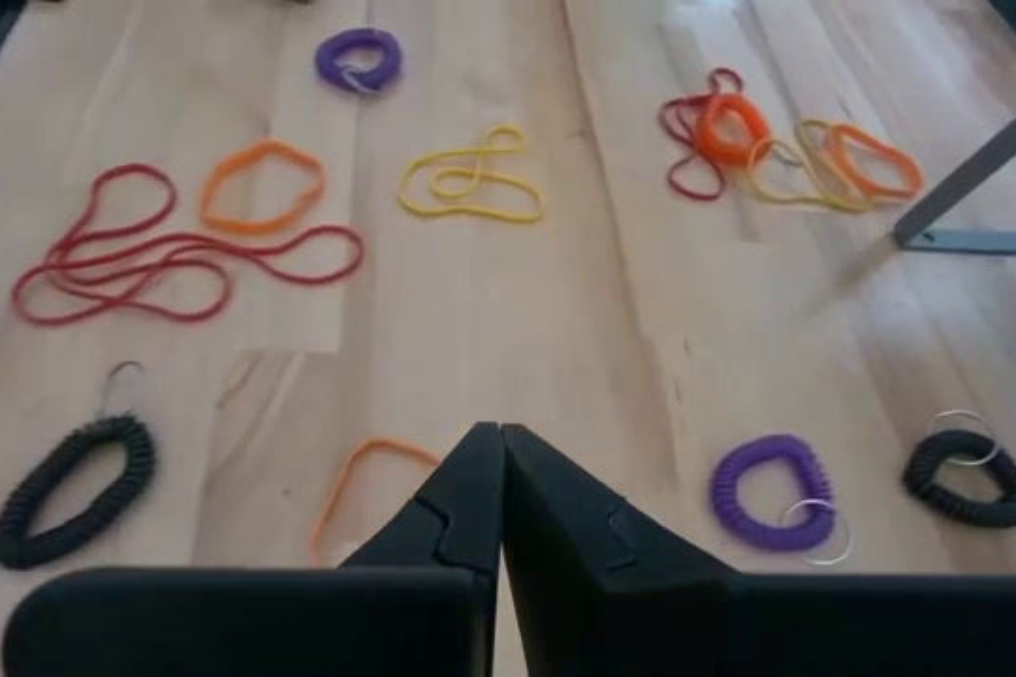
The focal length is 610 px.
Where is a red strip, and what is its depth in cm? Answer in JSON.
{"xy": [76, 275], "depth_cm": 26.3}
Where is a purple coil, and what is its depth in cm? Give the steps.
Pixel: (369, 81)
Endpoints: (315, 61), (401, 61)
Apparent span = 401 - 315 = 86 px
True span: about 5.1 cm
Depth = focal length * true span / apparent span = 610 * 5.1 / 86 = 36.2 cm
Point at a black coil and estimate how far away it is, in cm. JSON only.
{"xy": [23, 551], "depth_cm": 20.0}
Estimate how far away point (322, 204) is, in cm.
30.2
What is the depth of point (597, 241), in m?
0.313
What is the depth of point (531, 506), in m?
0.079
